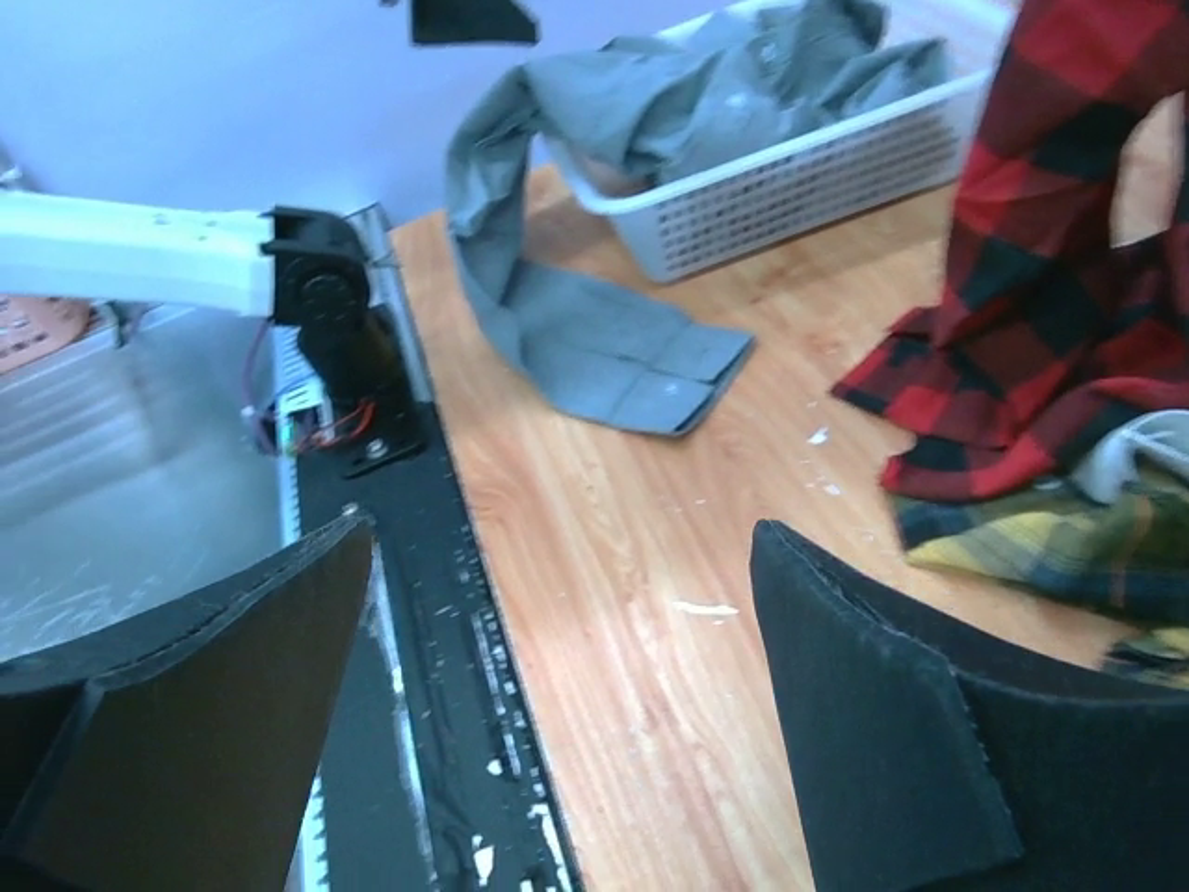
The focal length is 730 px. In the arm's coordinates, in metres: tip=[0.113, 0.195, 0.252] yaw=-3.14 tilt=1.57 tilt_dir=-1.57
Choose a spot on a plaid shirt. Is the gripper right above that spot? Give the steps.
Plaid shirt: pixel (1050, 342)
Where the gripper would land: (706, 823)
Gap right in the picture ≈ 0.212 m
Gap up in the picture ≈ 0.208 m
Picture right, in the arm's axes = (cos(yaw), sin(yaw)) = (cos(-3.14), sin(-3.14)) = (-1.000, -0.002)
Picture up, in the arm's axes = (-sin(yaw), cos(yaw)) = (0.002, -1.000)
Move = gap right × picture right + gap up × picture up = 0.212 × (-1.000, -0.002) + 0.208 × (0.002, -1.000) = (-0.212, -0.208) m
Target = tip + move = (0.113, 0.195) + (-0.212, -0.208) = (-0.099, -0.013) m
Distance to move = √((-0.212)² + (-0.208)²) = 0.297 m
Lined up (within 0.02 m)? 0.297 ≥ 0.02, so no
